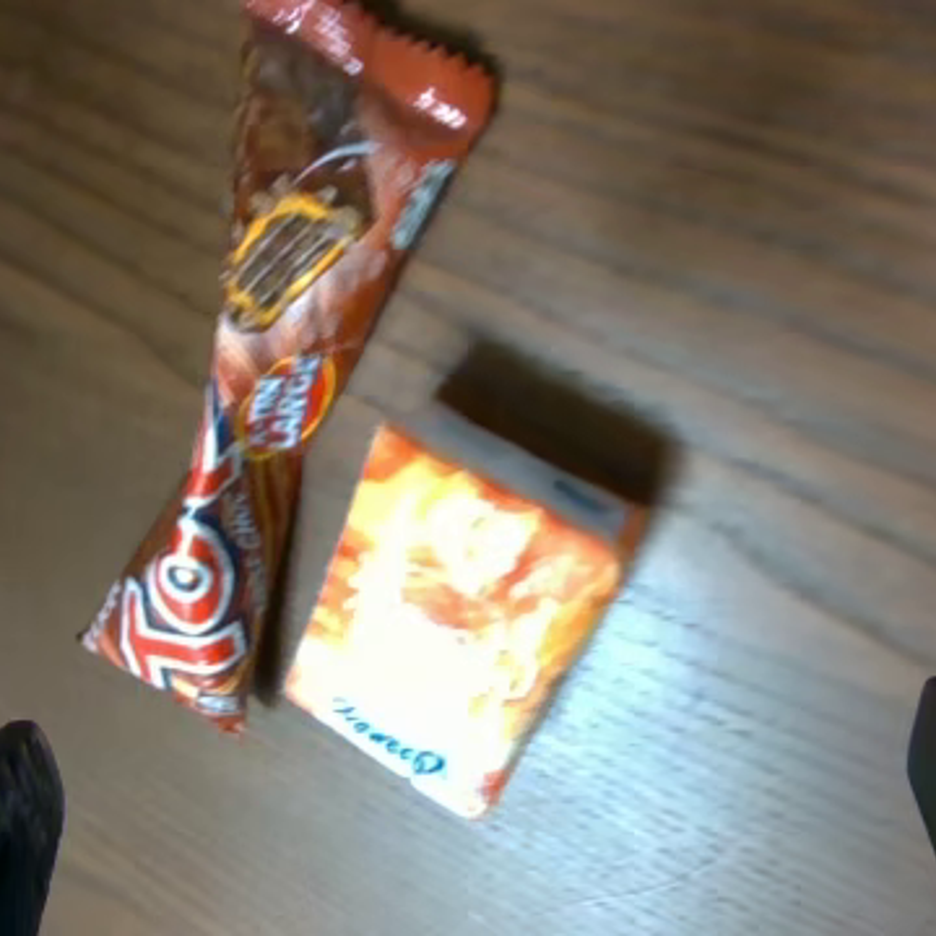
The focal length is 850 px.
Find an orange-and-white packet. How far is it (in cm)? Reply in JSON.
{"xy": [482, 555], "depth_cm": 15.6}
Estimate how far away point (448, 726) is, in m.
0.171
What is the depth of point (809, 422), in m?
0.154
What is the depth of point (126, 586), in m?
0.201
